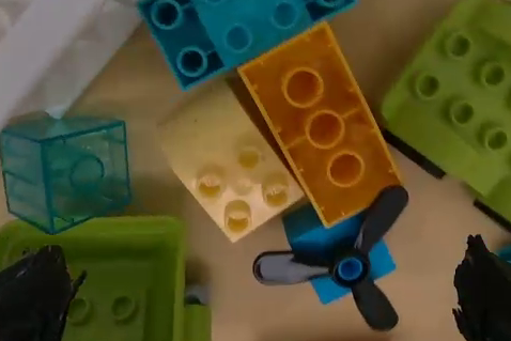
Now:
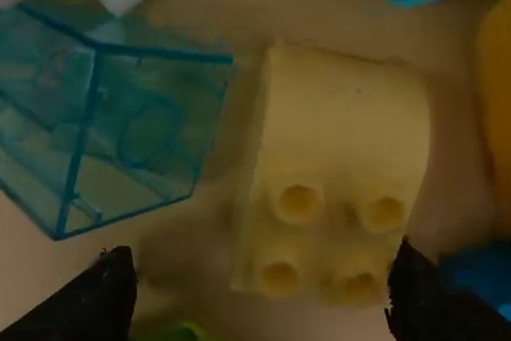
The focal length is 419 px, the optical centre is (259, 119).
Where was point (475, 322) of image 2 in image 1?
on the gripper
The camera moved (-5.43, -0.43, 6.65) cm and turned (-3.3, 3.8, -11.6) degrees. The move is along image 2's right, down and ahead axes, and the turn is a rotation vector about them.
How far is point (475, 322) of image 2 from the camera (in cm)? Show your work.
Same point in image 1: it moves with the camera, so can't triangulate
Depth: about 6.2 cm
